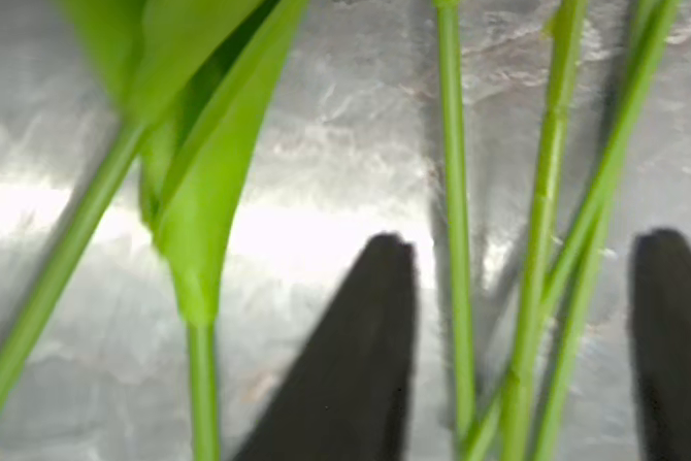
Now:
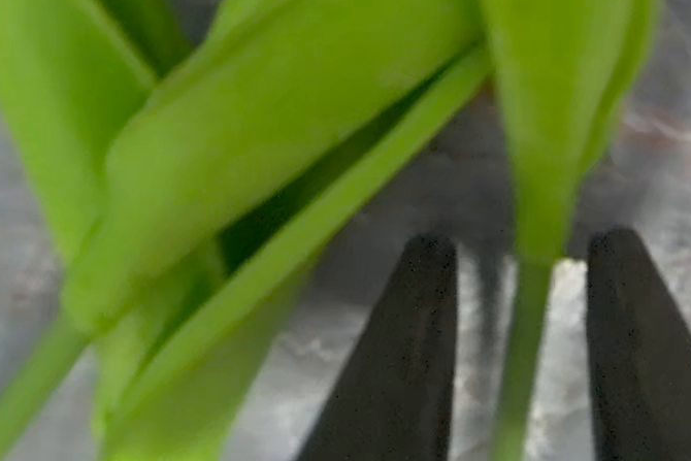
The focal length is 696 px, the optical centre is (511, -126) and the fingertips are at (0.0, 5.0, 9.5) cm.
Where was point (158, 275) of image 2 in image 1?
[185, 82]
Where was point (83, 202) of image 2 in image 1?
[121, 48]
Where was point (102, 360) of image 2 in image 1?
[146, 160]
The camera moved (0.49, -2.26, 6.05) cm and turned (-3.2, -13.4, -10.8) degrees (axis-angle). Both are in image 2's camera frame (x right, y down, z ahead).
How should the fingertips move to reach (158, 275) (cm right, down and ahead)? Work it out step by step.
In image 1: (185, 82)
Lens distortion: small
Without the rotation = (185, 82) rotated by (3.2, 13.4, 10.8) degrees = (343, -18)
Parallax in y = -18 - 275 = -293 px
Pixels from centre = -18 - (-126) = 108 px
Depth = (focal length · move down - pixels from centre · move ahead) / parallax = (696 · (-2.26) - 108 · 6.05) / (-293) = (-1572.96 - 653.4) / (-293) = -2226.36 / (-293) = 7.6 cm
Right of the camera ≈ -3.9 cm
Down from the camera ≈ 4.1 cm
From the fingertips = (right, down, depth) - fingertips = (-3.9, 4.1, 7.6) - (0.0, 5.0, 9.5) = (-3.9, -0.9, -1.9) cm
Between the fingers? maybe
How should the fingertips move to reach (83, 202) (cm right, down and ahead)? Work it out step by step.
In image 1: (121, 48)
Lens distortion: small
Without the rotation = (121, 48) rotated by (3.2, 13.4, 10.8) degrees = (296, -61)
Parallax in y = -61 - 202 = -263 px
Pixels from centre = -61 - (-126) = 65 px
Depth = (focal length · move down - pixels from centre · move ahead) / parallax = (696 · (-2.26) - 65 · 6.05) / (-263) = (-1572.96 - 393.25) / (-263) = -1966.21 / (-263) = 7.5 cm
Right of the camera ≈ -4.6 cm
Down from the camera ≈ 3.3 cm
From the fingertips = (right, down, depth) - fingertips = (-4.6, 3.3, 7.5) - (0.0, 5.0, 9.5) = (-4.6, -1.7, -2.0) cm
Between the fingers? no
